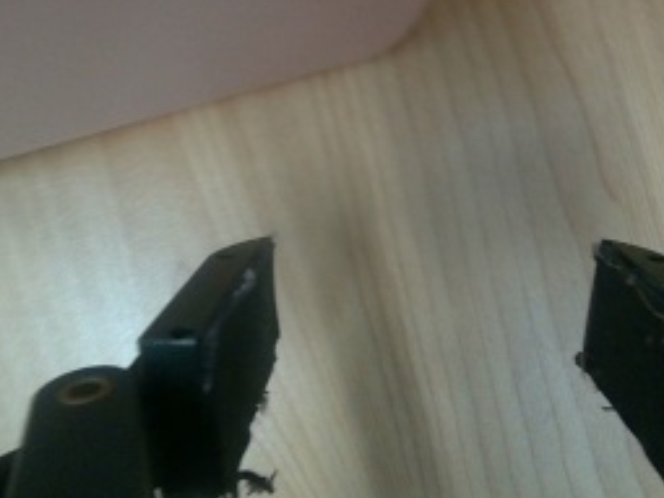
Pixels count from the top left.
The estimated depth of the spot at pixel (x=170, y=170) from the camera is 15.9cm.
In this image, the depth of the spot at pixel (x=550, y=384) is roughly 16.4cm.
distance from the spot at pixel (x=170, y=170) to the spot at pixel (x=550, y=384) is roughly 12.6cm
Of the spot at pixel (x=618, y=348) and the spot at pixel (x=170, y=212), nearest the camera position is the spot at pixel (x=618, y=348).
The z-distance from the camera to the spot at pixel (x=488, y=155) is 16.4cm.
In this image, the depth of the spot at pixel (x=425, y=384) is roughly 16.2cm.
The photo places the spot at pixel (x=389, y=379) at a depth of 16.1cm.
